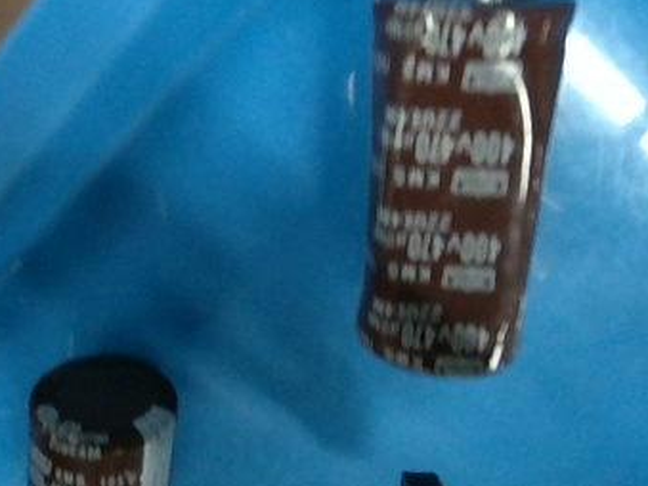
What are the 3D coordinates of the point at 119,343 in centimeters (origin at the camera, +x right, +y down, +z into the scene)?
(-4.4, 2.2, 15.5)

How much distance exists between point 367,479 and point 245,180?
0.078 m

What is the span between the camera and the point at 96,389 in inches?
5.69

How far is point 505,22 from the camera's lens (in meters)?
0.105

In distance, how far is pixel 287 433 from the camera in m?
0.168

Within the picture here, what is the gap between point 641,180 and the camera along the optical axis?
0.146 metres

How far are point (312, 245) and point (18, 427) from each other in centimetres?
8.1

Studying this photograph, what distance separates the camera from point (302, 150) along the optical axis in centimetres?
13.9

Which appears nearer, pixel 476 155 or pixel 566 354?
pixel 476 155

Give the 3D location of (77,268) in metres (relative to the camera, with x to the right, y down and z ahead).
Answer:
(-0.051, 0.005, 0.147)

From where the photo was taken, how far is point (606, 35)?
0.134 metres

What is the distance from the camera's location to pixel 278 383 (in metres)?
0.162

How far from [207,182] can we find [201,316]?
3.0 centimetres

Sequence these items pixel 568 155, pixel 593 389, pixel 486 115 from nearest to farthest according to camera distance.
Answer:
pixel 486 115 < pixel 568 155 < pixel 593 389

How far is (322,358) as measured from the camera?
0.159 metres

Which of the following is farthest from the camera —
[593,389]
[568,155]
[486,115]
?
[593,389]

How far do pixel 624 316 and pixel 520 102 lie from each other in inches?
2.67

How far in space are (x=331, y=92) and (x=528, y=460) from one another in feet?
0.315

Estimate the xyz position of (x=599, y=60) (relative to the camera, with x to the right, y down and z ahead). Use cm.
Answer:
(4.8, -3.2, 13.6)

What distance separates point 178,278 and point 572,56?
84mm

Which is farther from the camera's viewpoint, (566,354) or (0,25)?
(566,354)

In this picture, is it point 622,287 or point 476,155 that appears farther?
point 622,287

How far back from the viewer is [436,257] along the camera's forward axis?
12.2 centimetres
